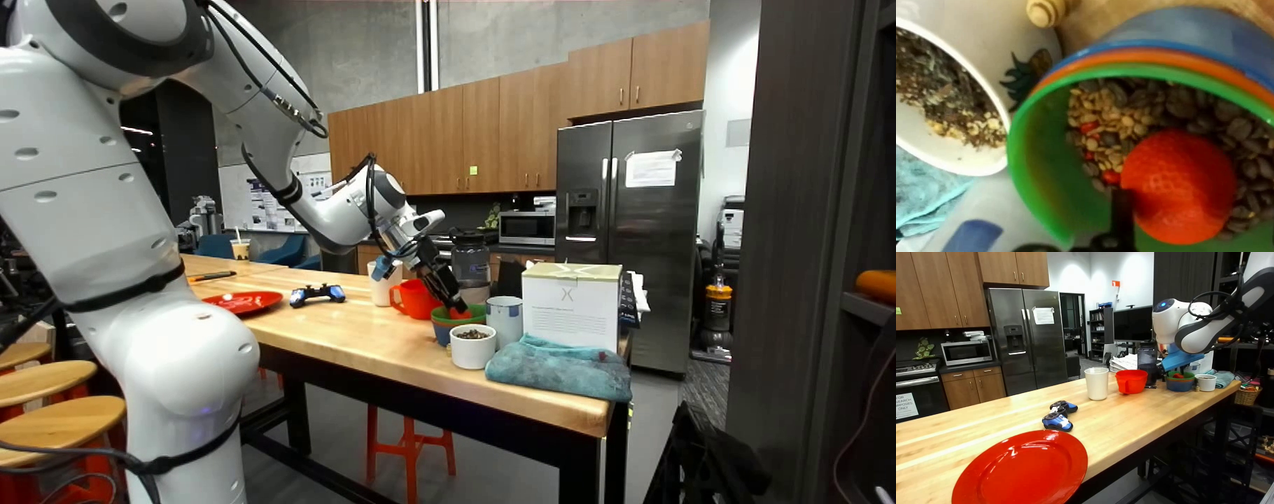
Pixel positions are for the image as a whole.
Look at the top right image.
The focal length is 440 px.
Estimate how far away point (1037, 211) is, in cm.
18.5
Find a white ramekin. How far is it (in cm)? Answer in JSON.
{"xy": [983, 24], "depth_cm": 16.7}
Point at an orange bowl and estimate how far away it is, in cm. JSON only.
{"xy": [1157, 56], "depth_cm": 11.5}
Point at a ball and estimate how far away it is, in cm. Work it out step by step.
Location: (1180, 186)
Endpoints: (1121, 170), (1233, 204)
Apparent size = √((1233 - 1121)² + (204 - 170)²) = 117 px
Actual size ≈ 4.4 cm
Depth = focal length · actual size / apparent size = 440 · 4.4 / 117 = 16.5 cm
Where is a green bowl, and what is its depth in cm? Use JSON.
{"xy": [1052, 169], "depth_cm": 18.8}
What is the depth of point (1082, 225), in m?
0.198
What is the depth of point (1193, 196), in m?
0.155
